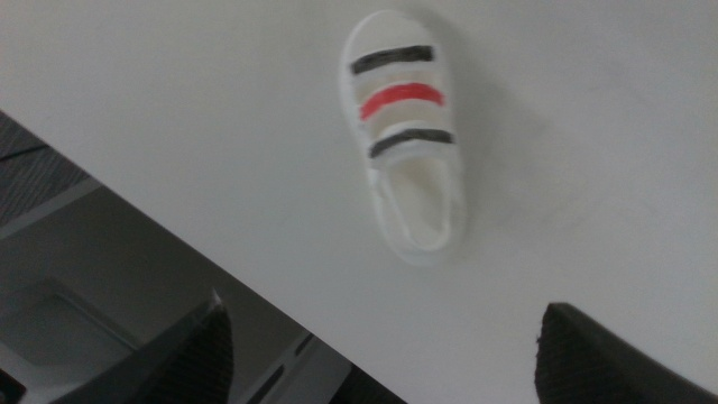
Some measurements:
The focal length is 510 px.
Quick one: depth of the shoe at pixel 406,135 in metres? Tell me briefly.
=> Somewhere near 0.234 m.
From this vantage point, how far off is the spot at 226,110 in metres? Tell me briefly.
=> About 0.278 m from the camera.
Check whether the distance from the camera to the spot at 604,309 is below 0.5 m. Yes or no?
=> yes
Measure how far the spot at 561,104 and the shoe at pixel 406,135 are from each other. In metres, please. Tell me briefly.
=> About 0.100 m apart.
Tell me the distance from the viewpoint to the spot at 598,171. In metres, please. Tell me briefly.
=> It's about 0.279 m away.
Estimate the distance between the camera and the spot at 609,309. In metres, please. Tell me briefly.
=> 0.288 m, roughly.
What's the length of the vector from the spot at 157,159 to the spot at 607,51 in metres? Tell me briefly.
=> About 0.251 m apart.
